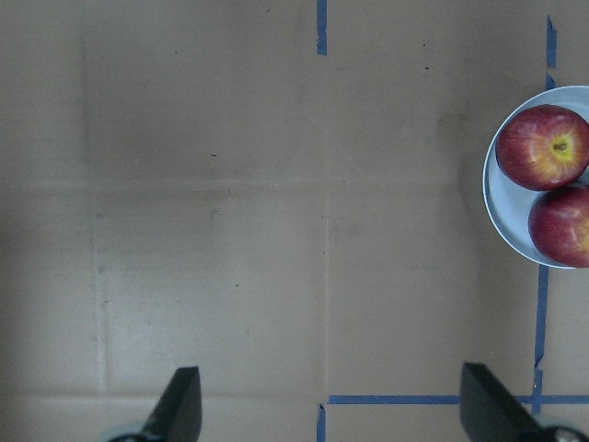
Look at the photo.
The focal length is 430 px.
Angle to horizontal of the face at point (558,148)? 4 deg.
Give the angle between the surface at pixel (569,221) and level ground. 38 deg.
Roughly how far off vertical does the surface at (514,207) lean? 87 deg.
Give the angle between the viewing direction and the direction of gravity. 5 deg.
